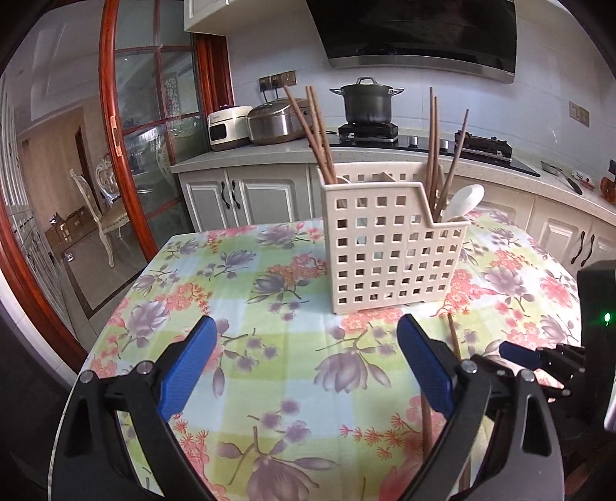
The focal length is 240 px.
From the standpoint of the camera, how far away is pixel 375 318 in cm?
25.1

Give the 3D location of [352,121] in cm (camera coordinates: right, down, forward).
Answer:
(17.5, -50.5, 80.1)

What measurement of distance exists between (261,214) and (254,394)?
0.835 m

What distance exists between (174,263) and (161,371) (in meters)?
0.374

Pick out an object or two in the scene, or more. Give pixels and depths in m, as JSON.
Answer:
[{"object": "white appliance", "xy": [227, 125], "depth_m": 1.028}, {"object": "brown wooden chopstick", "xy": [454, 339], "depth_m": 0.204}, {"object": "floral tablecloth", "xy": [270, 270], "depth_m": 0.347}, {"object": "dark lidded pot", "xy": [366, 100], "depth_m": 0.719}, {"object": "white spoon", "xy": [464, 202], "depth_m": 0.203}, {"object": "steel rice cooker", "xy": [279, 120], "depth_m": 0.915}]

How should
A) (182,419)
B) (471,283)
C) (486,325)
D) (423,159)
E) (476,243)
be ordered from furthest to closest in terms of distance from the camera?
(423,159)
(476,243)
(471,283)
(486,325)
(182,419)

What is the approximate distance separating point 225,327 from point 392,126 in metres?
0.910

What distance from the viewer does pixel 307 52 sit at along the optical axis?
0.960 metres

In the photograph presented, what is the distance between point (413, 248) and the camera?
211 mm

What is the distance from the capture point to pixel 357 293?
0.241m

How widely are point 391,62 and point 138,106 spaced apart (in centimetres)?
130.2

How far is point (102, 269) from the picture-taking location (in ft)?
6.037

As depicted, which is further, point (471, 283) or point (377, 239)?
point (471, 283)

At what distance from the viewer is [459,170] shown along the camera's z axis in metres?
0.515

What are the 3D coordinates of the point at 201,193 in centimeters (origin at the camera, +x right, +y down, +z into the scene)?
(-51.3, -29.6, 105.7)

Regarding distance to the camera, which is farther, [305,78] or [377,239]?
[305,78]

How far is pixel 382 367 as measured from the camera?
19.8cm

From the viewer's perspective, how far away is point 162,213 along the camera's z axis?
121.7cm
